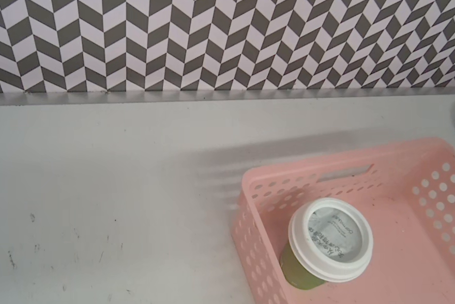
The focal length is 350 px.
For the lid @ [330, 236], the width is 7.3 cm.
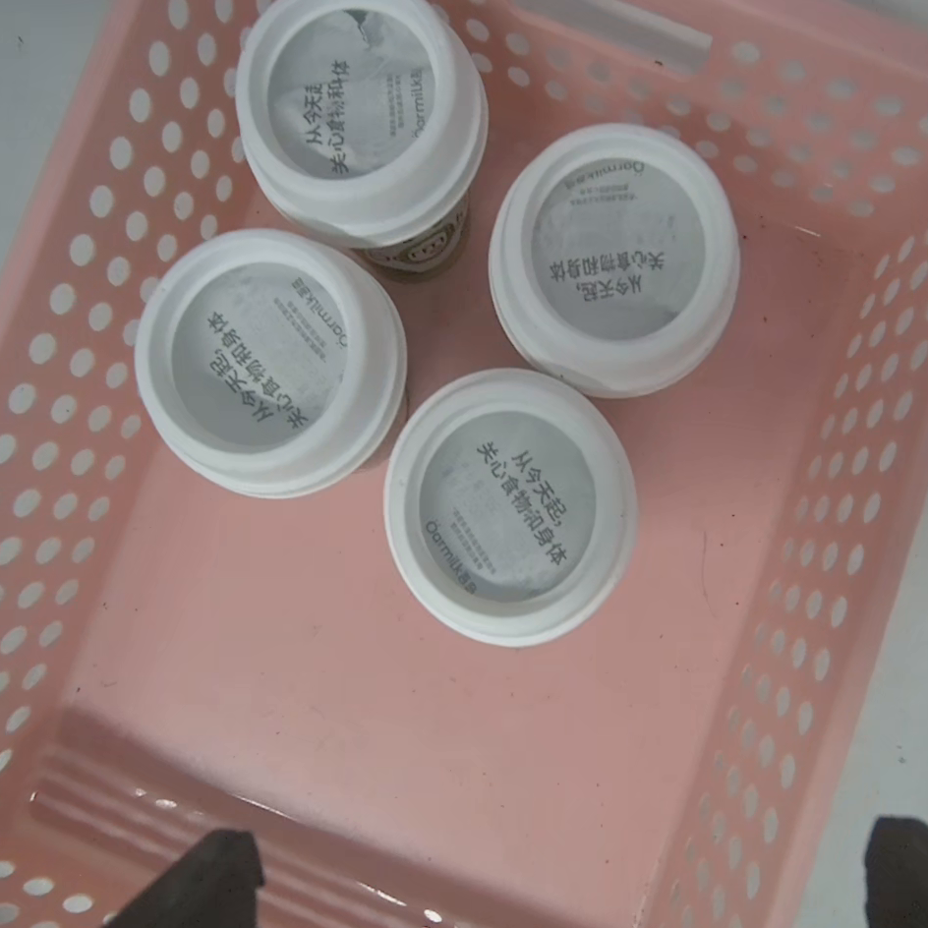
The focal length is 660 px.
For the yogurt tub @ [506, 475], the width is 7.0 cm.
